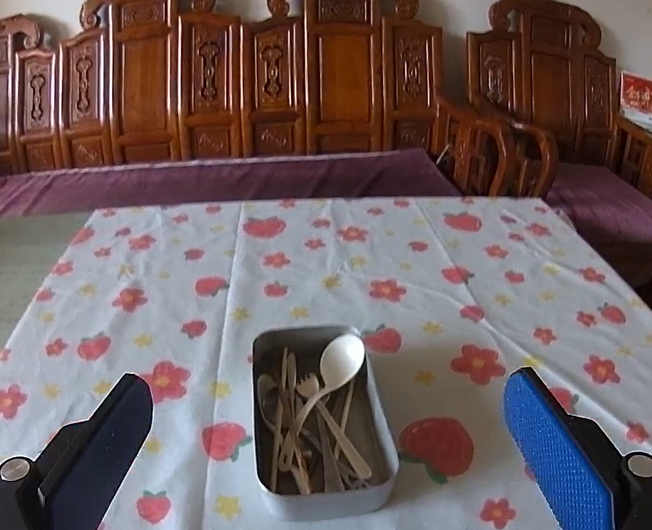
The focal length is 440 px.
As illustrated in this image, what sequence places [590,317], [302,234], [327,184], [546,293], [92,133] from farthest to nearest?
[92,133], [327,184], [302,234], [546,293], [590,317]

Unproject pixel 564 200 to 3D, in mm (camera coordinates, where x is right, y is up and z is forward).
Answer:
(699, 186, 1141)

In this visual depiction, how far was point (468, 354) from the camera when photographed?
53.2 centimetres

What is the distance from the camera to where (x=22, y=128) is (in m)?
1.354

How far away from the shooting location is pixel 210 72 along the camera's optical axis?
1.362 metres

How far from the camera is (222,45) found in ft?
4.379

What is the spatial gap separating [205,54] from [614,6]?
168.2 cm

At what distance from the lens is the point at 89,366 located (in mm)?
492

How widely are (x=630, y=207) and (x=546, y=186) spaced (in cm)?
42.8

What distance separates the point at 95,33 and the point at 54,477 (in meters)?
1.677

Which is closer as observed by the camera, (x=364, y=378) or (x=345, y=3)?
(x=364, y=378)

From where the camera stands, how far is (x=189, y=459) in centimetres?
39.7

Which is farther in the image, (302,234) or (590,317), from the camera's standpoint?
(302,234)

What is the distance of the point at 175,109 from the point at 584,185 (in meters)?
1.425

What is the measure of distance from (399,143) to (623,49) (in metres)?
1.148

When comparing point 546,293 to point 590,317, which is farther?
point 546,293

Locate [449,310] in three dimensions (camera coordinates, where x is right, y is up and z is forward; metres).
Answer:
(0.176, -0.065, 0.605)

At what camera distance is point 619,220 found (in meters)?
1.057

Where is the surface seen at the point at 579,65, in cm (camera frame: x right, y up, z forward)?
(100.9, 78.6, 140.0)

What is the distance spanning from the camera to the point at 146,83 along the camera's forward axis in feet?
4.448

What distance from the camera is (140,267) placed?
685 millimetres

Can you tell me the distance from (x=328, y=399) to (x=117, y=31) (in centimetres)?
146.8

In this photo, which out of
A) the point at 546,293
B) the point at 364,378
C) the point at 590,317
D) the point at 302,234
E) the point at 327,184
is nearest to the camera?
the point at 364,378
